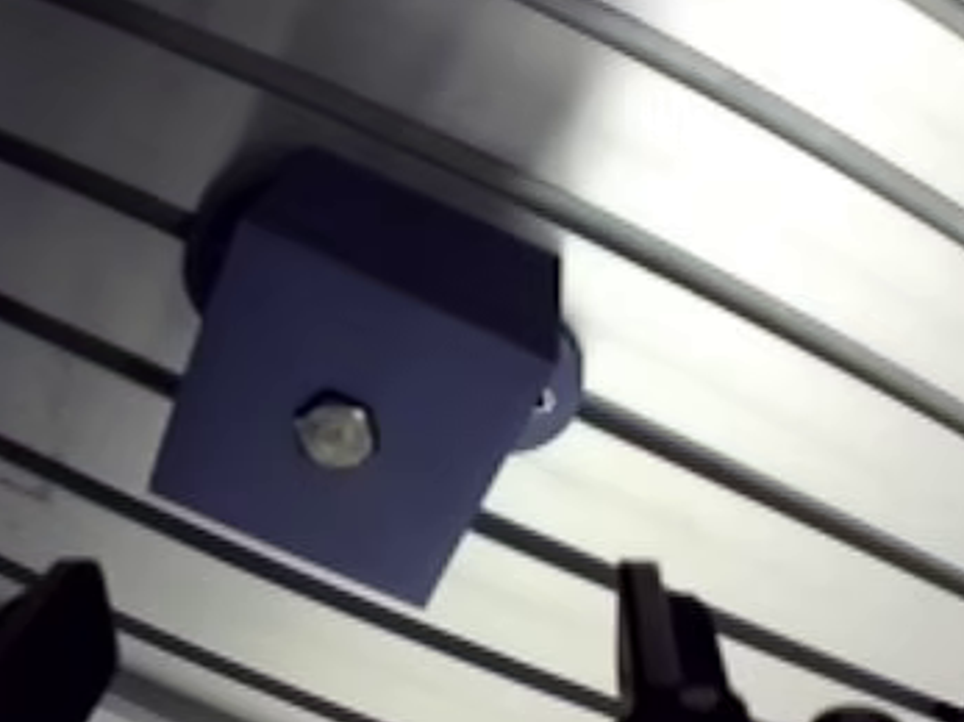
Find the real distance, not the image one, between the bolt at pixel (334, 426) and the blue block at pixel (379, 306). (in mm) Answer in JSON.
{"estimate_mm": 30}
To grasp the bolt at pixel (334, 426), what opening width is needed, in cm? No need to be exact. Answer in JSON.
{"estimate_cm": 2}
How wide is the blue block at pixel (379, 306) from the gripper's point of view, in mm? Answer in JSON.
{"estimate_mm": 74}
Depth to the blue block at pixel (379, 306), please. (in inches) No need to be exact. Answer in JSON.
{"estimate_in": 9}
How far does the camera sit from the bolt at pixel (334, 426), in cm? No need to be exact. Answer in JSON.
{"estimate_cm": 23}
